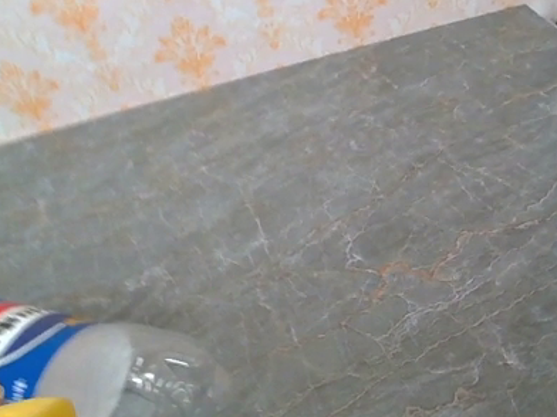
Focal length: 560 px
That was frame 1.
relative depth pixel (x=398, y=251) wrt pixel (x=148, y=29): -165 mm
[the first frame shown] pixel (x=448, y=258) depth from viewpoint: 292 mm
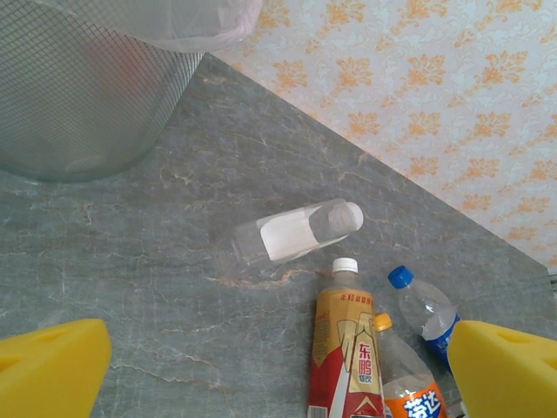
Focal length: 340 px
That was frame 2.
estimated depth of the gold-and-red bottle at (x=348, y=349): 345 mm
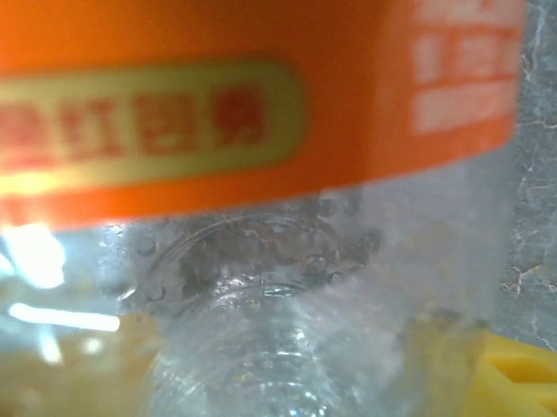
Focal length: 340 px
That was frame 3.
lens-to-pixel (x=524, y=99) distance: 79 mm
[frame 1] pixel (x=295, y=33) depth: 483 mm
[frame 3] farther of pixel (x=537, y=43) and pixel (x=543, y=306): Pixel (x=543, y=306)
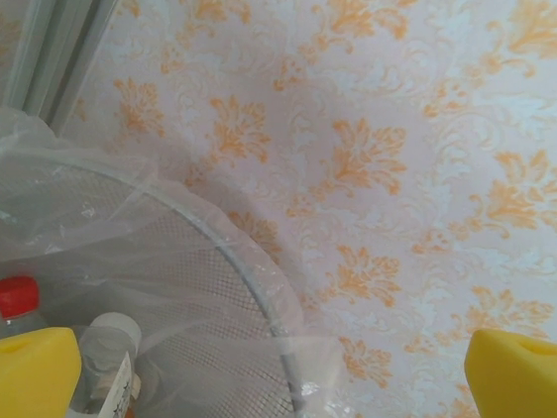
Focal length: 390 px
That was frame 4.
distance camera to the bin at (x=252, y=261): 228 mm
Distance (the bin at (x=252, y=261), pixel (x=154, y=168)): 77 mm
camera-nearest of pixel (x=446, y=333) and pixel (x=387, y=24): Pixel (x=387, y=24)
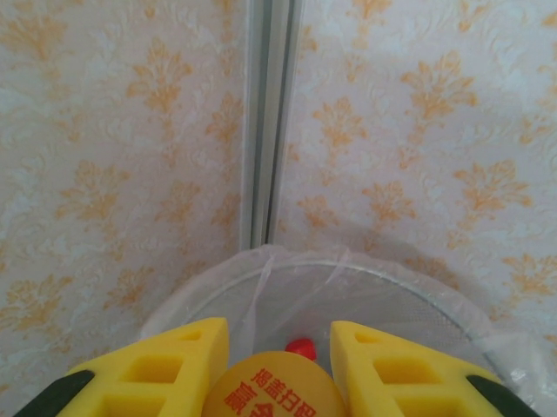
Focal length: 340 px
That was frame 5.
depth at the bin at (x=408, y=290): 284 mm
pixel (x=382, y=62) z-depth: 279 mm
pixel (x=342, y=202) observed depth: 387 mm
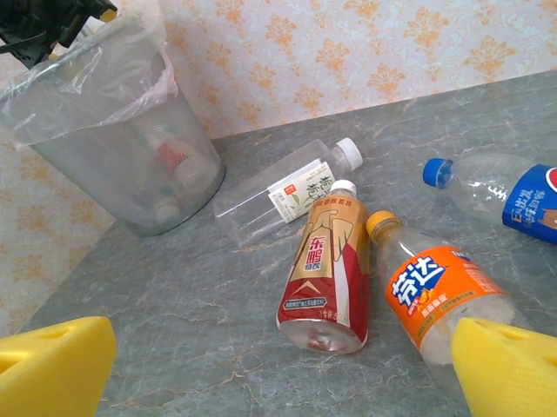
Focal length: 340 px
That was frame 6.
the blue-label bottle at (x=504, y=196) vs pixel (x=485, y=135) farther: Pixel (x=485, y=135)
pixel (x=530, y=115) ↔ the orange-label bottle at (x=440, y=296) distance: 311 mm
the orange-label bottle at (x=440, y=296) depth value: 218 mm
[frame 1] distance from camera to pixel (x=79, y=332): 249 mm
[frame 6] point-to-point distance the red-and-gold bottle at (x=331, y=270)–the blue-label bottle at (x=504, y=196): 156 mm
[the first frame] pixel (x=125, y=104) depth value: 508 mm
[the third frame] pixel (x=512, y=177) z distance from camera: 85 mm
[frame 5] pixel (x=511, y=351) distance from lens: 240 mm
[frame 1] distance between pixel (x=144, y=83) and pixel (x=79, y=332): 297 mm
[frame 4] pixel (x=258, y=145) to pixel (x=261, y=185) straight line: 33 mm
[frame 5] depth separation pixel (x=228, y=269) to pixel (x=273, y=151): 108 mm
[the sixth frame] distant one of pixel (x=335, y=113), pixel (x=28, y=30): Pixel (x=335, y=113)
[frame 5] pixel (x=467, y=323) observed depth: 258 mm
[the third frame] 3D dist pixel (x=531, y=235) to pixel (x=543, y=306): 24 mm
